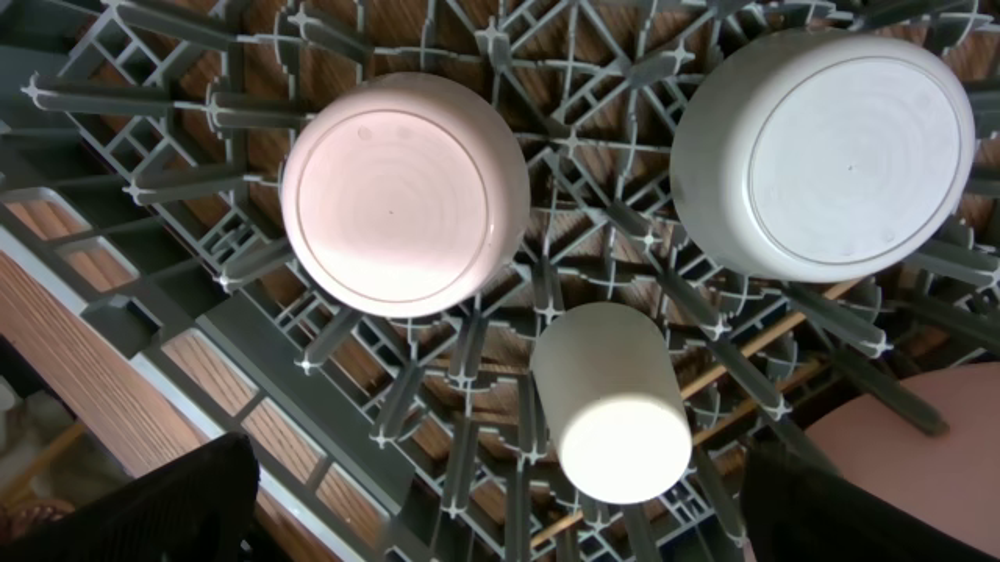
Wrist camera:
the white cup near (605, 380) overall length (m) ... 0.098
